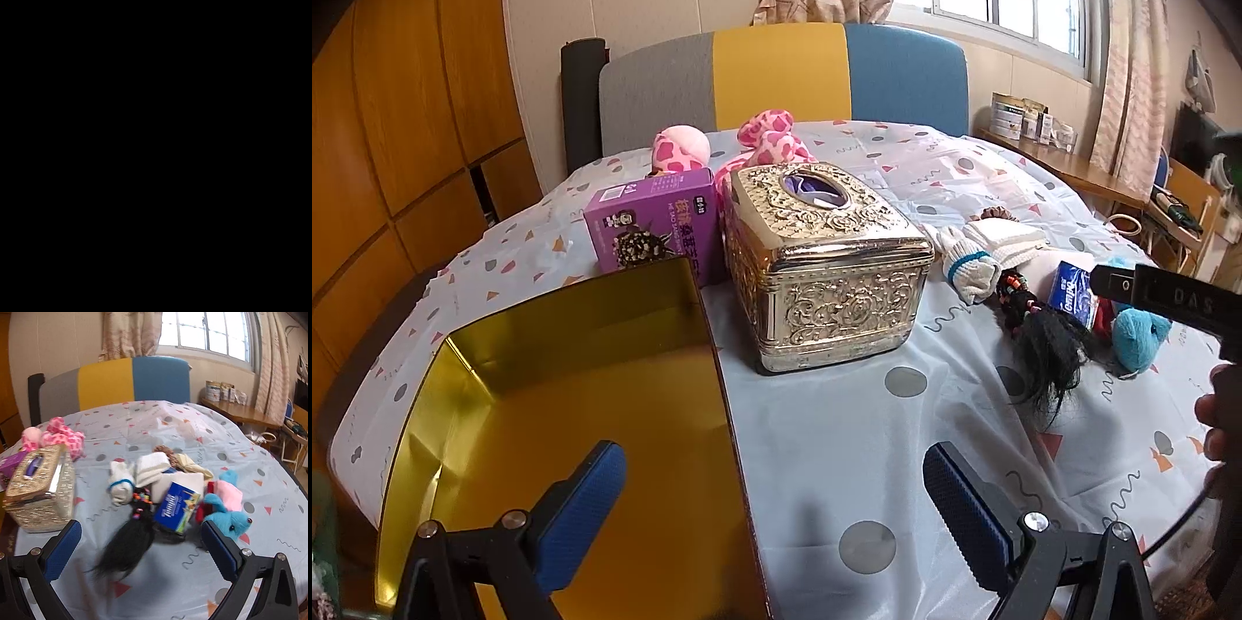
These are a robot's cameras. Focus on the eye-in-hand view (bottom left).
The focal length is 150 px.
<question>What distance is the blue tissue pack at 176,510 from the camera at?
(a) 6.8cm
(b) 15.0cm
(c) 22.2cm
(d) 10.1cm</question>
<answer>c</answer>
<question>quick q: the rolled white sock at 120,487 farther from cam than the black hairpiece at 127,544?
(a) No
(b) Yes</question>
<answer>b</answer>
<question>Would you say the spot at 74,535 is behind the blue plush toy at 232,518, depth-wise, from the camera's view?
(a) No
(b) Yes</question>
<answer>a</answer>
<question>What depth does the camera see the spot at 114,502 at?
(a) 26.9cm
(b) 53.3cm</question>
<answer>a</answer>
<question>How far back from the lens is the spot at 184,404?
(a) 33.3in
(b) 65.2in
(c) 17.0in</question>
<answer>a</answer>
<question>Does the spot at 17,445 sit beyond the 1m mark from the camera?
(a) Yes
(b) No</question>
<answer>b</answer>
